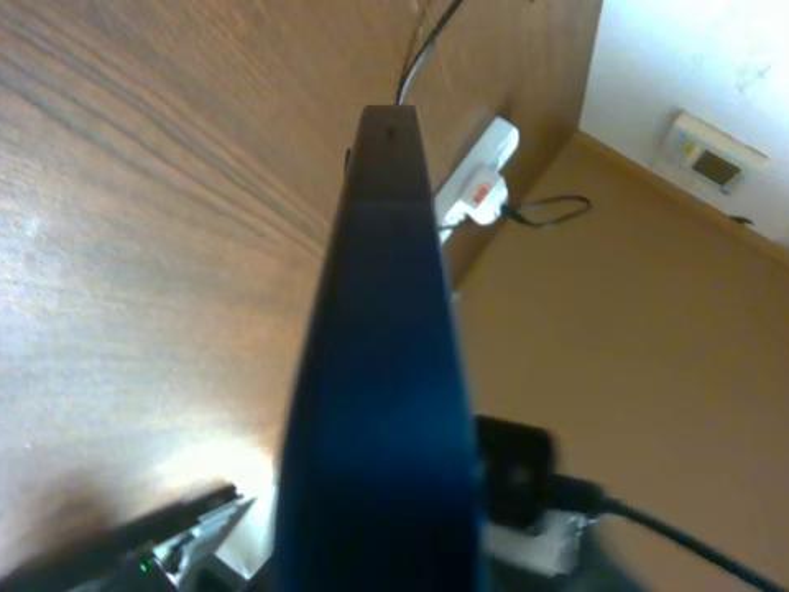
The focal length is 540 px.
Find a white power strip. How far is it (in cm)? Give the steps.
Position in the image: (472, 198)
Edges: (458, 168), (504, 204)
Size in pixels = sqrt((504 - 458)**2 + (204 - 168)**2) = 58 px
Physical size ~ 6.4 cm
Distance from the camera = focal length * physical size / size in pixels = 540 * 6.4 / 58 = 59.6 cm
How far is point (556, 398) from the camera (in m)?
0.901
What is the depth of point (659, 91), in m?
0.691
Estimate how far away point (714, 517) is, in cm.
80.6
